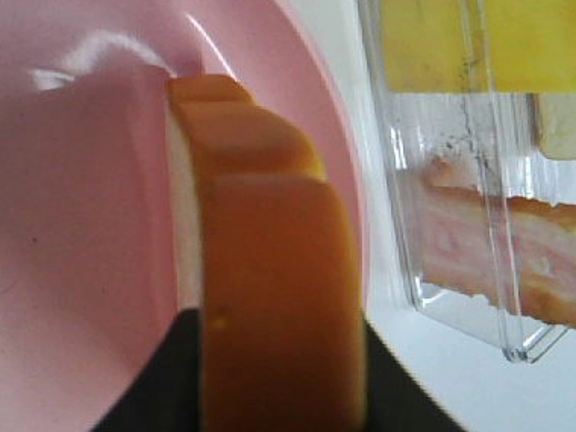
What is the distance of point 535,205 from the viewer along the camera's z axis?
0.244 m

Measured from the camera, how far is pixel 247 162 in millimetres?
103

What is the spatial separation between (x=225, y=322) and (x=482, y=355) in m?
0.293

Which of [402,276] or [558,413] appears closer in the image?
[402,276]

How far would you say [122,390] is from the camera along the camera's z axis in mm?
210

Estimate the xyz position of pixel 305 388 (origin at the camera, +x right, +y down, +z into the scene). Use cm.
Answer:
(0.2, 1.8, 8.2)

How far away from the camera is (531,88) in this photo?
225 mm

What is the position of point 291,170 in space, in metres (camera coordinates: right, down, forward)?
(0.001, -0.006, 0.105)

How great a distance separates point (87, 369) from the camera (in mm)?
201

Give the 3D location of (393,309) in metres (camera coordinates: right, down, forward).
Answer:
(0.042, 0.037, 0.302)

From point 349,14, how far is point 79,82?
0.366 feet

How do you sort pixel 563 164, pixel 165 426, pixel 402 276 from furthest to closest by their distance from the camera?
pixel 563 164 > pixel 402 276 > pixel 165 426

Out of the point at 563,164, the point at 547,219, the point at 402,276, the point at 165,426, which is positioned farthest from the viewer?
the point at 563,164

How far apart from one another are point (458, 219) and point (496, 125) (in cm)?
4.5

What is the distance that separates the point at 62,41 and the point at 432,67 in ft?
0.410

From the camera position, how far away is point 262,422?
0.265ft

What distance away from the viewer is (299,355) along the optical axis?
82 mm

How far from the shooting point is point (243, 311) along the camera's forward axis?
3.25 inches

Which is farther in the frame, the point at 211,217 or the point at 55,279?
the point at 55,279

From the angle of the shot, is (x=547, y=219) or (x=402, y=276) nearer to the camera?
(x=547, y=219)

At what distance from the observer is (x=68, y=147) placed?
18.8 cm
